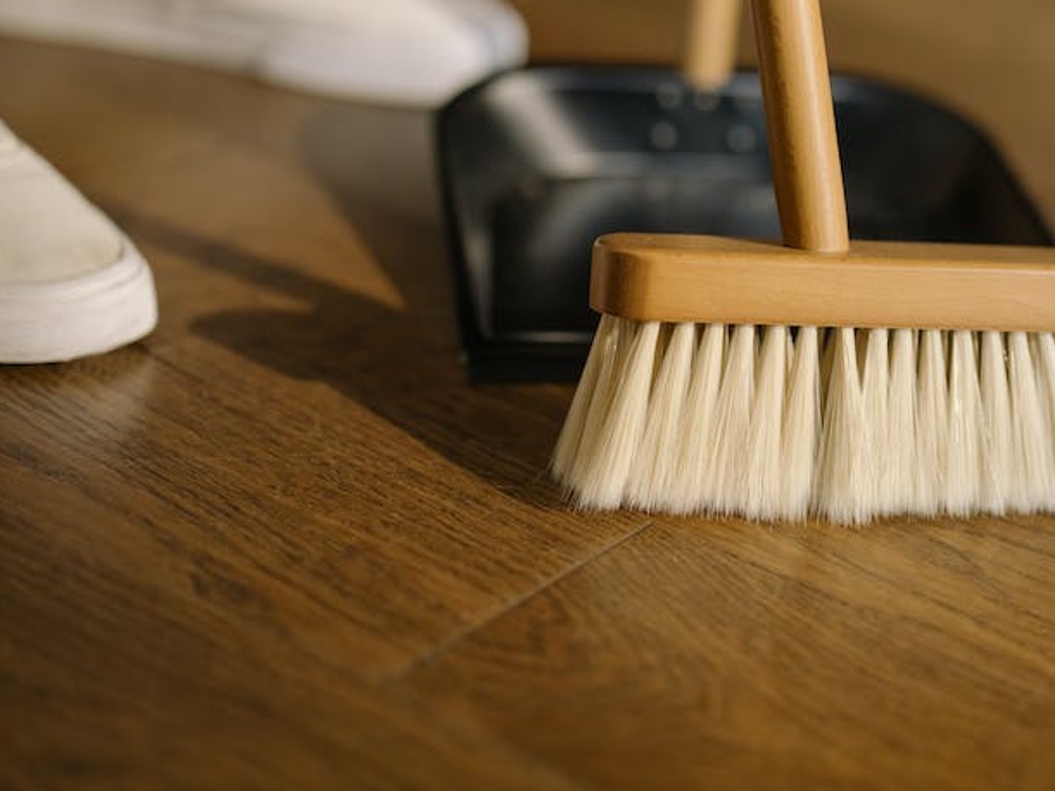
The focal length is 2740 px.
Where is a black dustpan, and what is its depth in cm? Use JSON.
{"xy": [670, 180], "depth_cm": 150.4}
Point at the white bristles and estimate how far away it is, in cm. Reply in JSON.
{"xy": [884, 425], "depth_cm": 115.6}
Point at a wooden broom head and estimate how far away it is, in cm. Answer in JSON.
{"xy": [890, 285], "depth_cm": 114.1}
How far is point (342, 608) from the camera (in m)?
1.089
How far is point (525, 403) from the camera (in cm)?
125.0
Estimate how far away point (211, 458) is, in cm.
117.1
